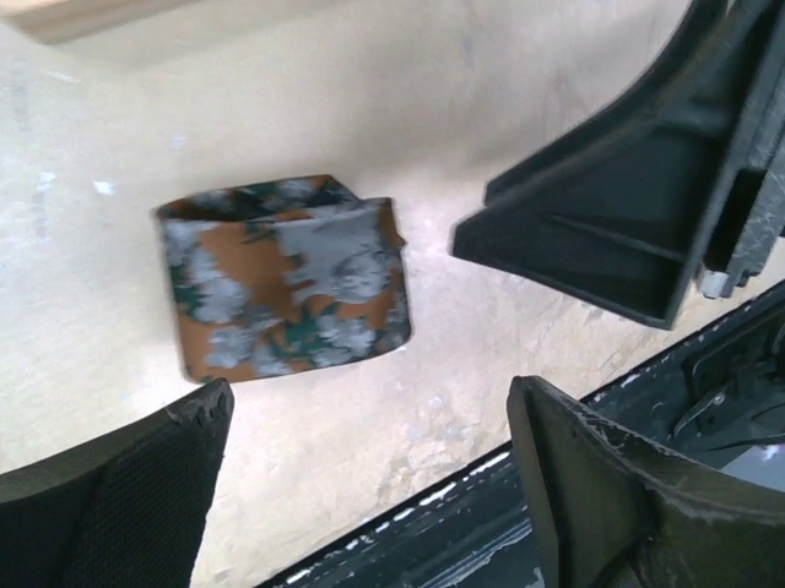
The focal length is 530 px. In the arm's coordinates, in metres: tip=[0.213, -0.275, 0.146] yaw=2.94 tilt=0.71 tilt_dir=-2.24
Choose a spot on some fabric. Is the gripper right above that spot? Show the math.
Fabric: at (282, 248)
Where the gripper would land: (322, 324)
Error right in the image ≈ -0.016 m
Error up in the image ≈ 0.032 m
Image right, in the arm's axes = (cos(yaw), sin(yaw)) = (cos(2.94), sin(2.94)) = (-0.980, 0.200)
Image up, in the arm's axes = (-sin(yaw), cos(yaw)) = (-0.200, -0.980)
Move = error right * image right + error up * image up = -0.016 * (-0.980, 0.200) + 0.032 * (-0.200, -0.980) = (0.009, -0.035) m
New position = tip + move = (0.213, -0.275) + (0.009, -0.035) = (0.222, -0.310) m
Length of the move = sqrt(0.009^2 + (-0.035)^2) = 0.036 m
Lined up (within 0.02 m)? 0.036 >= 0.02, so no
